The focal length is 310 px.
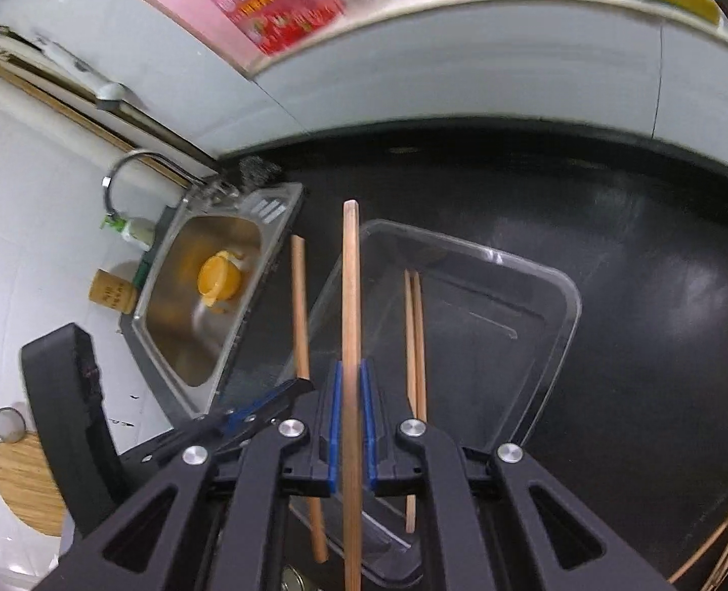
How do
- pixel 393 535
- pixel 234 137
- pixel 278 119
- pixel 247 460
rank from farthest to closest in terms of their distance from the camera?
pixel 234 137
pixel 278 119
pixel 393 535
pixel 247 460

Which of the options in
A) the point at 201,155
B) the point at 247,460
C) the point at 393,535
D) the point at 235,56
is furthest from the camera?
the point at 201,155

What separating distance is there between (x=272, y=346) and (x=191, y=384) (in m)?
0.211

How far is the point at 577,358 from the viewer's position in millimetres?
197

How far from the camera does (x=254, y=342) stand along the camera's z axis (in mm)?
383

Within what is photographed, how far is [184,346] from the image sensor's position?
0.624m

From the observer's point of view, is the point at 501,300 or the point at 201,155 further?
the point at 201,155

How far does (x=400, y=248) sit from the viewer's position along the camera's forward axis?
284 millimetres

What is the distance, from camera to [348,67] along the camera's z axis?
0.868ft

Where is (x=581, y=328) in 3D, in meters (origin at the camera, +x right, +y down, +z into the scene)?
(0.174, 0.027, 0.202)

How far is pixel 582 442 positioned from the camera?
17.4 cm

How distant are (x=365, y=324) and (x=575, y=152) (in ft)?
0.910

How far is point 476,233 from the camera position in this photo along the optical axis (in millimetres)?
277

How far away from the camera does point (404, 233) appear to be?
264mm

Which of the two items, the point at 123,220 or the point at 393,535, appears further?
the point at 123,220

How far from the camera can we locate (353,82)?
0.940 feet

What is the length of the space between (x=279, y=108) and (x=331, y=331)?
325 millimetres

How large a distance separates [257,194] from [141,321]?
46.7 centimetres

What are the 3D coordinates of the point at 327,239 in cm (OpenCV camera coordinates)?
(-4.5, -6.8, 37.5)

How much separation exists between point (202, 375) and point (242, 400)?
0.619 ft

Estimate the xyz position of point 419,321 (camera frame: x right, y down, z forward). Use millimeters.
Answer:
(48, 23, 269)

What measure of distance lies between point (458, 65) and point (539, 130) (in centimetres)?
9.8

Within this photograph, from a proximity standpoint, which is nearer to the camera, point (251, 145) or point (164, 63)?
point (164, 63)
